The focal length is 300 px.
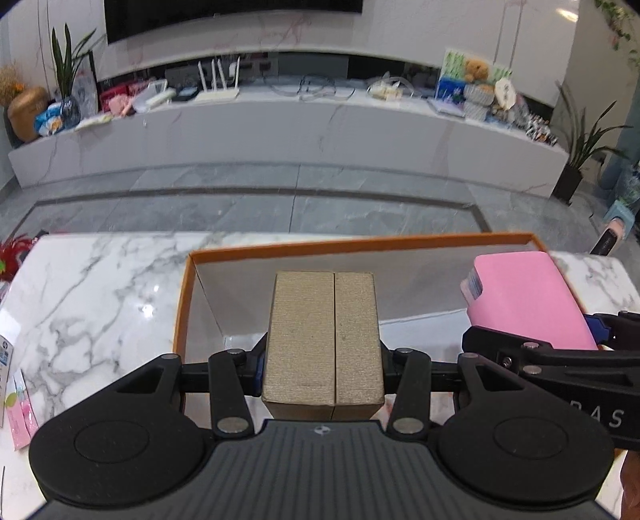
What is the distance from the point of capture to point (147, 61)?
1.05 metres

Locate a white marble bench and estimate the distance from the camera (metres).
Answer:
(92, 288), 0.300 metres

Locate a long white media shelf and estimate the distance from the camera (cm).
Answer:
(280, 132), 117.4 cm

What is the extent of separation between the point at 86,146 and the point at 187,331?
65.06 inches

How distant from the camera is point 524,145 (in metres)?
1.13

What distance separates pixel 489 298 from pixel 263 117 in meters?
1.22

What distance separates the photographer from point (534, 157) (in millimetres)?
1171

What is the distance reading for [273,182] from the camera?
119.6cm

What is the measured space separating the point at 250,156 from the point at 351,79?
63.3cm

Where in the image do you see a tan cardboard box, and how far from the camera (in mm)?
[323,336], 107 mm

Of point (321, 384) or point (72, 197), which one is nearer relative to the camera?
point (321, 384)

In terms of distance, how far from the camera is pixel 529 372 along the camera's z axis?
0.277 feet

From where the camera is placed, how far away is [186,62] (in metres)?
1.10

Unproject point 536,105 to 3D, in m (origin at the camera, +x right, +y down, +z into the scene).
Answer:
(1.215, -0.926, 1.170)

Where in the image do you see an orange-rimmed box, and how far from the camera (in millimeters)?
[181, 316], 159 millimeters

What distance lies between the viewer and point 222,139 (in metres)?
1.19

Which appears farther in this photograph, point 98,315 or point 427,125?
point 427,125

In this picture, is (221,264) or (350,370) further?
(221,264)

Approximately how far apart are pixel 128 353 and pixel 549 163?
1.81 meters

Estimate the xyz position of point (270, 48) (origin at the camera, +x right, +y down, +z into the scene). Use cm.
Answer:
(-23.6, -101.5, 108.7)

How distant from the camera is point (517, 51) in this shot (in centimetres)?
96.0
